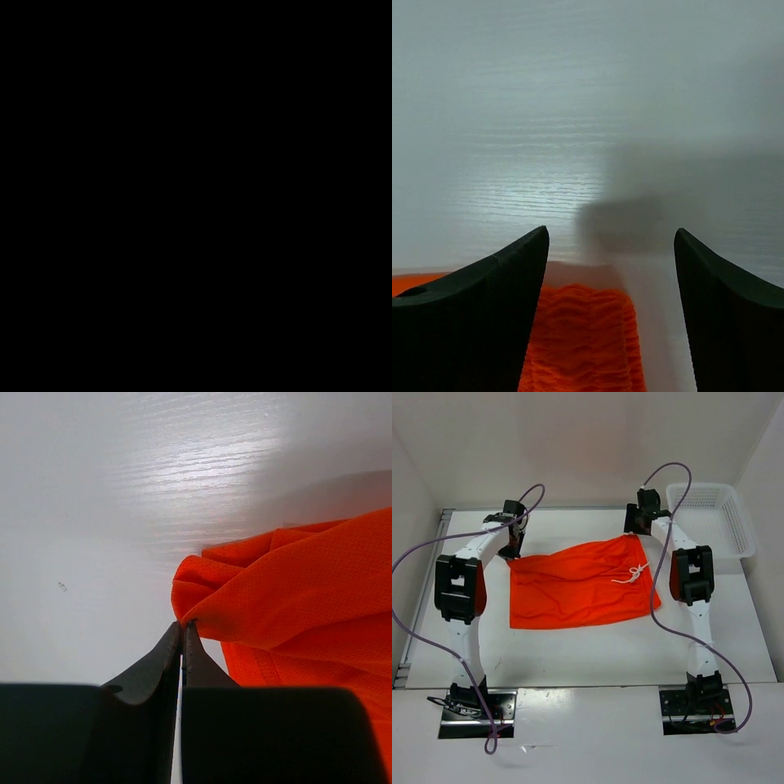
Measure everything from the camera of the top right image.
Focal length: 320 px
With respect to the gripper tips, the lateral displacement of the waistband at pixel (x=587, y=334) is 10 mm left.
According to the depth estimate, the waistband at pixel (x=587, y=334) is 158 mm from the camera.
